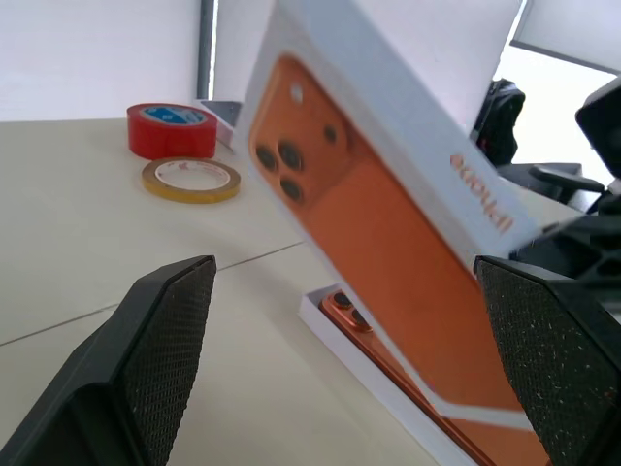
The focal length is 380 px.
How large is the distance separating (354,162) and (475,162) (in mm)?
41

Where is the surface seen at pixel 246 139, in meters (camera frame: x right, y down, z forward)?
(-0.029, -0.045, 0.180)

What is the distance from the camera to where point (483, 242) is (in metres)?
0.121

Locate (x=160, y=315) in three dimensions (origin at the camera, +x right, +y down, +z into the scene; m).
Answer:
(-0.027, 0.015, 0.069)

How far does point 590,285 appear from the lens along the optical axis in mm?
113

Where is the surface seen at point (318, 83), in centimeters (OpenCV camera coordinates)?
(0.3, -5.3, 13.5)

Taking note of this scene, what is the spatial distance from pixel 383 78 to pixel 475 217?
0.054m

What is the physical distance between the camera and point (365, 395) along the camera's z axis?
0.759ft

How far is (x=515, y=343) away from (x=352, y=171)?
3.23 inches

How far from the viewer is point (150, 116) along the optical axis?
0.477 meters

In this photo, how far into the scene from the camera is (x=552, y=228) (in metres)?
0.120

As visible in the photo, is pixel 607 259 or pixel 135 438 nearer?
pixel 135 438

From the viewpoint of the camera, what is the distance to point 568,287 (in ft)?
0.237

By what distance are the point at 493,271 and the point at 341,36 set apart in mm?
87

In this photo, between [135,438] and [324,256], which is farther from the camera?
[324,256]

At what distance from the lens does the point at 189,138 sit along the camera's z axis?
0.473m

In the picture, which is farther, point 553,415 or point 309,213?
point 309,213

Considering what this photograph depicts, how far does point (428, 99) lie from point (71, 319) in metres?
0.243

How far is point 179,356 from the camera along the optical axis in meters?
0.077

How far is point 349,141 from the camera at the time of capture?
138mm

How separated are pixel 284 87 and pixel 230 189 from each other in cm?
28.5

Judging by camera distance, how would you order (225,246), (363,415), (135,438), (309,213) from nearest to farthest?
(135,438)
(309,213)
(363,415)
(225,246)

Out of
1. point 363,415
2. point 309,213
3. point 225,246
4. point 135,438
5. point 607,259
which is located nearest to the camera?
point 135,438
